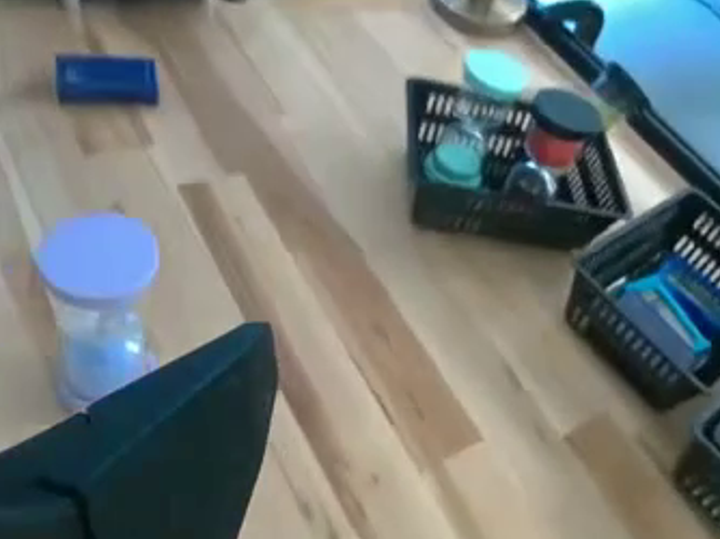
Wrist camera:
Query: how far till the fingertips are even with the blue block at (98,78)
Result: 37.1cm
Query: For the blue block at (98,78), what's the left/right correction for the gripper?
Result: left 24.7cm
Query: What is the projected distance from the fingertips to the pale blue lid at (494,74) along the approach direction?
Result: 36.5cm
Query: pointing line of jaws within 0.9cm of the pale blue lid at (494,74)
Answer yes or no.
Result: no
